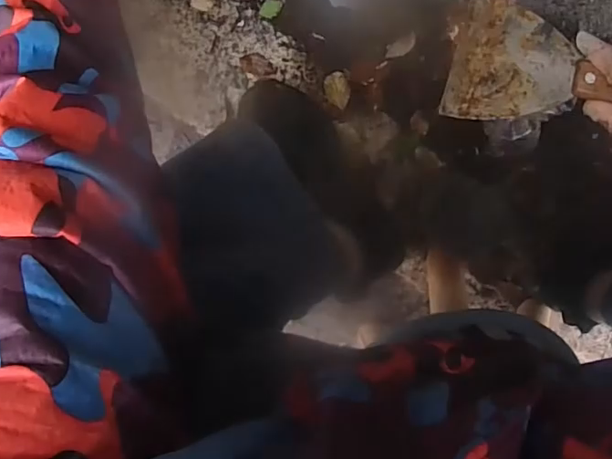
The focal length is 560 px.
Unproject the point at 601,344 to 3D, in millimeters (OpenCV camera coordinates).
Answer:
(416, 184, 715)

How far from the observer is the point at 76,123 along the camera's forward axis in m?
0.256

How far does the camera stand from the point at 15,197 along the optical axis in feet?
0.669

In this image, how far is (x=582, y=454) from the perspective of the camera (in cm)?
18.2

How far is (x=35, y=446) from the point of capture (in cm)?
16.5

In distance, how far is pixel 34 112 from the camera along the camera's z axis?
0.237m

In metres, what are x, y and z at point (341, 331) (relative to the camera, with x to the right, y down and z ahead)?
(0.047, 0.141, 0.759)

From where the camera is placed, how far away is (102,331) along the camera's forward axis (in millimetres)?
211

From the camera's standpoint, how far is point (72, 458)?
0.176 m

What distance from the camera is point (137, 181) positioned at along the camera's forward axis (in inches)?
11.08

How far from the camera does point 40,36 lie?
26.7 centimetres

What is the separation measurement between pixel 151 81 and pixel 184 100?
0.047 m

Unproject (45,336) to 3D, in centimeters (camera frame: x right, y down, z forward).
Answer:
(-9.5, 4.3, 18.7)
